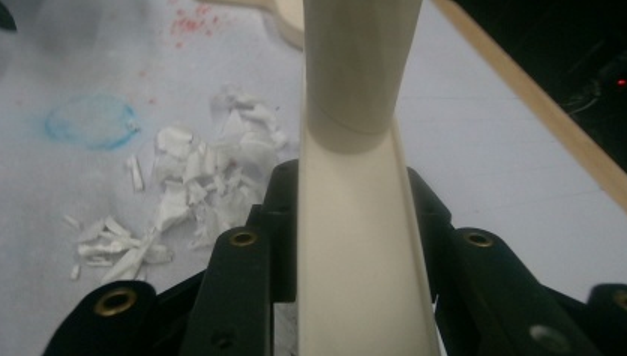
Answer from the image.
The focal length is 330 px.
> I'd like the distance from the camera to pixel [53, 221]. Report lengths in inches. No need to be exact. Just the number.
6
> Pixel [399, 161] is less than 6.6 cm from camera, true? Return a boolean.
false
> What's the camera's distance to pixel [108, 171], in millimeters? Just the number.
177
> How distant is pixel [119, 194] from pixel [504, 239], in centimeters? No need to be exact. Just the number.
24
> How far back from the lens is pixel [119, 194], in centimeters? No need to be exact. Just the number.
17
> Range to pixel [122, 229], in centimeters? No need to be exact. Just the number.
16
